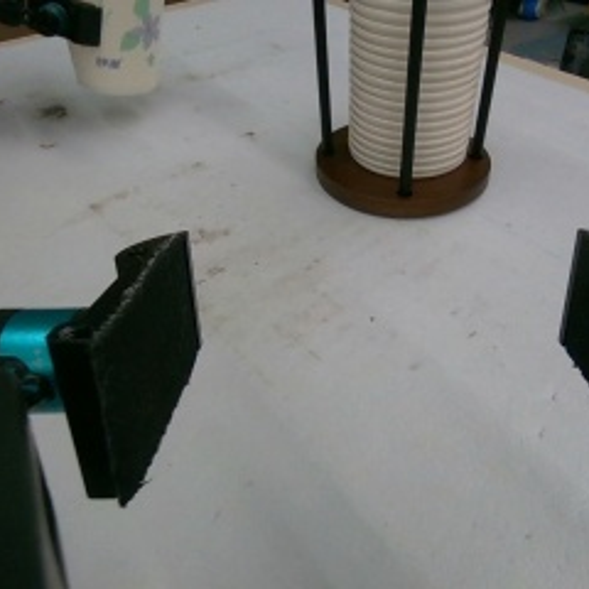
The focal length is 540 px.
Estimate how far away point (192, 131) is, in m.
0.378
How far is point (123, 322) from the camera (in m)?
0.079
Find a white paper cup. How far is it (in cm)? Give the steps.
Location: (116, 67)
Endpoints: (69, 47), (158, 47)
Span in pixels = 158 − 69 = 89 px
True span ≈ 5.5 cm
Depth = focal length × true span ÷ span in pixels = 540 × 5.5 ÷ 89 = 33.4 cm
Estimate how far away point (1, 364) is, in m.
0.079
